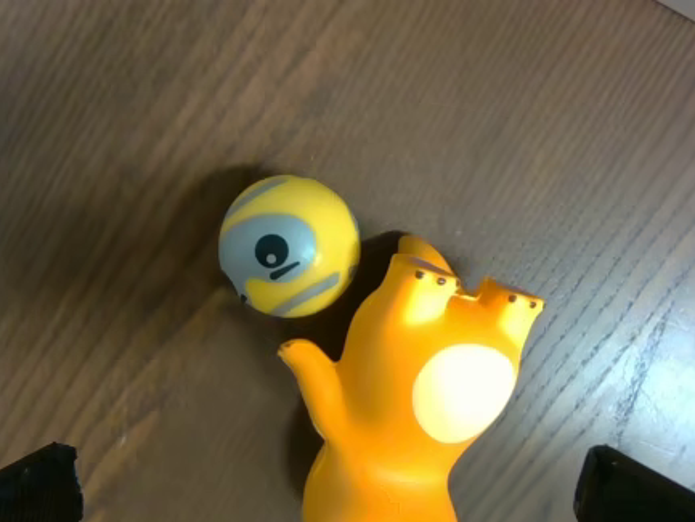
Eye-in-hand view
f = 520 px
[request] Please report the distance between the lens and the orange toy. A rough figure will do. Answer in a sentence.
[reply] Judging by eye, the orange toy is 18 cm from the camera.
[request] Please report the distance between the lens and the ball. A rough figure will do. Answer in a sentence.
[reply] Judging by eye, the ball is 19 cm from the camera.
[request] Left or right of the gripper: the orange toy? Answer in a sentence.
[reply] In the photo, the orange toy is found to the right of the gripper.
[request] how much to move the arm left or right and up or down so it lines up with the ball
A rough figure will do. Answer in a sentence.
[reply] Along its own axes, the gripper should go toward the ball by 1 cm to the left and 1 cm up.
